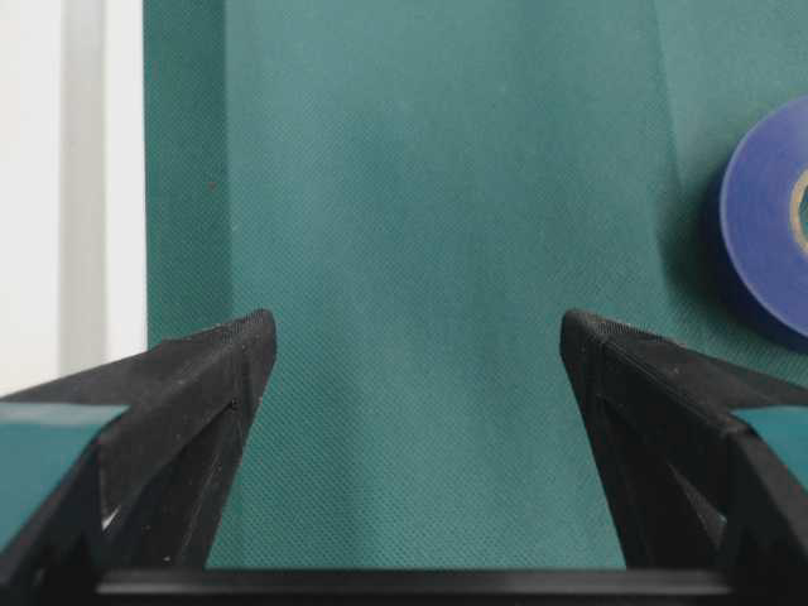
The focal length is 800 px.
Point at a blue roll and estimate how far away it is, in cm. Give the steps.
Location: (759, 232)
Edge pixels: (760, 121), (760, 330)
Size in the image = 330 - 121 = 209 px
True size ≈ 5.8 cm
Depth = focal length · true size / size in the image = 800 · 5.8 / 209 = 22.2 cm
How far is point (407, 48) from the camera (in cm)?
26.0
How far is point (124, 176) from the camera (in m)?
0.208
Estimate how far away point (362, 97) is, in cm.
25.7
